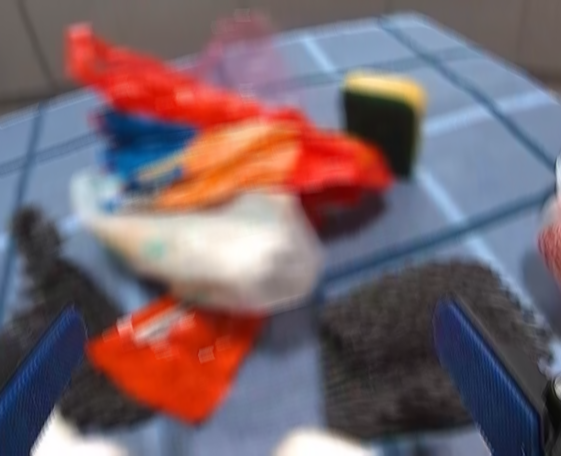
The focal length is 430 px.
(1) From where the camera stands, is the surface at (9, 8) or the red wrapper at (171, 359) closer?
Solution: the red wrapper at (171, 359)
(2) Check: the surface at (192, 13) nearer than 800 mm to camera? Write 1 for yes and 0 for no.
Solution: 0
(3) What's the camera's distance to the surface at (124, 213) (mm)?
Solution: roughly 215 mm
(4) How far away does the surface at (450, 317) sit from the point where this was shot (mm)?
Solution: roughly 107 mm
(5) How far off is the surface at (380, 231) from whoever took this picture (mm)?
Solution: roughly 266 mm
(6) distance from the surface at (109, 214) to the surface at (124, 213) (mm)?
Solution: roughly 10 mm
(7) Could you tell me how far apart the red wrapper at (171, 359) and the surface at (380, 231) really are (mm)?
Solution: roughly 146 mm
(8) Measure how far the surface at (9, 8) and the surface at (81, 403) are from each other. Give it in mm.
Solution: roughly 1573 mm
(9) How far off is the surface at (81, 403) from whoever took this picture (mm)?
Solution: roughly 183 mm
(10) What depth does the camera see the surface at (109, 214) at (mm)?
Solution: roughly 218 mm
